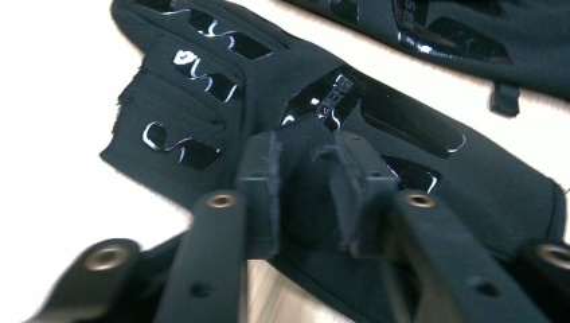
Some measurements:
- Who is nearer to the camera, point (x=293, y=82) or point (x=418, y=77)?
- point (x=293, y=82)
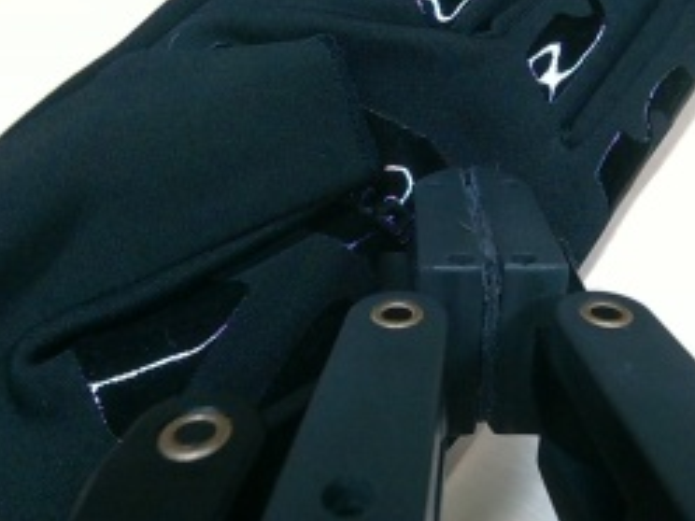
- Who is nearer to the camera, point (x=679, y=26) or point (x=617, y=303)?
- point (x=617, y=303)
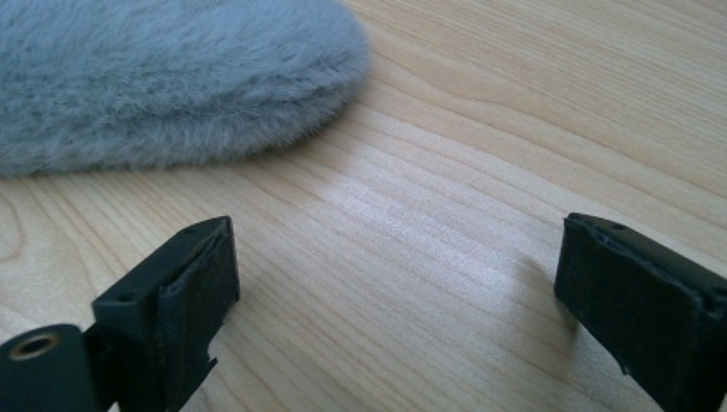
- Who is nearer to the camera, point (x=546, y=340) or point (x=630, y=354)?
- point (x=630, y=354)
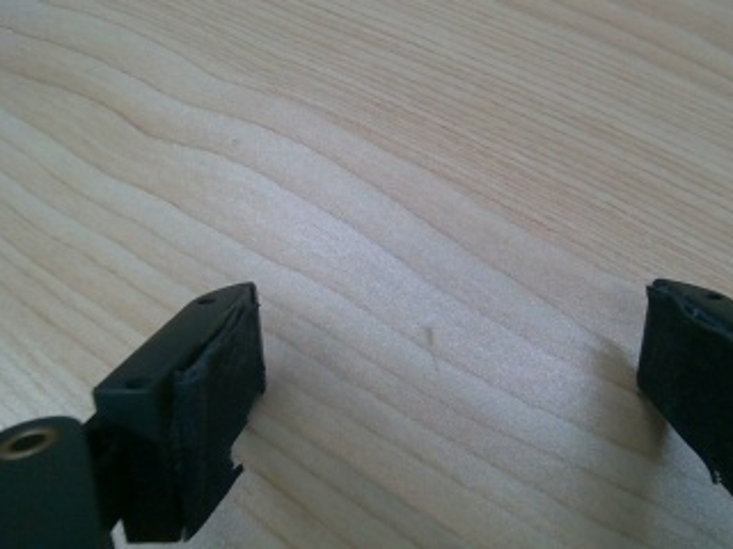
- Who is nearer to the camera, point (x=182, y=328) or point (x=17, y=284)?
- point (x=182, y=328)
